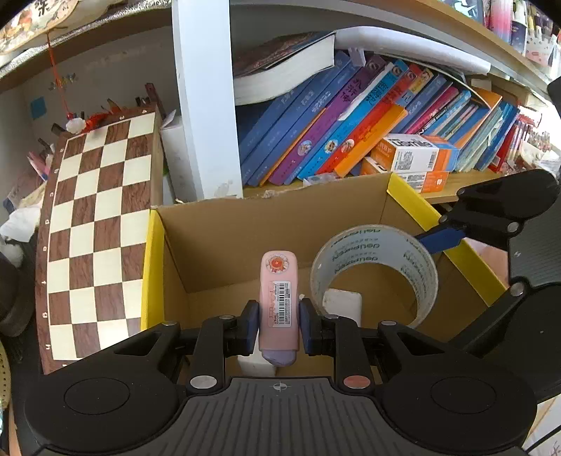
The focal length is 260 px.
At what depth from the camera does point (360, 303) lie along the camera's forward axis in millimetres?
240

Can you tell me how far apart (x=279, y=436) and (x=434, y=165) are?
1.332 ft

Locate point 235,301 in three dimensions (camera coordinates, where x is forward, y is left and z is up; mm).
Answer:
(276, 49, -64)

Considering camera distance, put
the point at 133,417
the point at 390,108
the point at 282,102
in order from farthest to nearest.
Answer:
the point at 390,108, the point at 282,102, the point at 133,417

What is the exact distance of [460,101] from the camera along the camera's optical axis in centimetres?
31.9

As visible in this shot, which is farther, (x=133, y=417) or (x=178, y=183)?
(x=178, y=183)

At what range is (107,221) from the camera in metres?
0.20

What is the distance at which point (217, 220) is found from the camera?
0.22 metres

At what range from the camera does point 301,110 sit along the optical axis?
30.2cm

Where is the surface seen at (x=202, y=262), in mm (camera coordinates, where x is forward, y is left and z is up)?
(251, 78, -20)

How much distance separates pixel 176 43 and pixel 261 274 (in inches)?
7.89

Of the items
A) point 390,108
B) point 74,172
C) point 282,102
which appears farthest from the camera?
point 390,108

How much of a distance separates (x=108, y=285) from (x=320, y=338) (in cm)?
18.6

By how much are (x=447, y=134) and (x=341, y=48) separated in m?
0.29

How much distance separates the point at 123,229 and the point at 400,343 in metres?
0.23

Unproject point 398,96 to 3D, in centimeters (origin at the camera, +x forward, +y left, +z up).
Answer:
(31.1, -17.0, 21.2)

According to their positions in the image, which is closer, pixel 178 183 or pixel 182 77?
pixel 182 77

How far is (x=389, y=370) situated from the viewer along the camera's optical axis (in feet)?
0.24

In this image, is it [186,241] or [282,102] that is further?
[282,102]

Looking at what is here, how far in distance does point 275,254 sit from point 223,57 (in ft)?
0.52

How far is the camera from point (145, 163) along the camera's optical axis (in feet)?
0.74

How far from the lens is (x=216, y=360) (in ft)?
0.23

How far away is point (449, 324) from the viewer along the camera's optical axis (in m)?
0.20
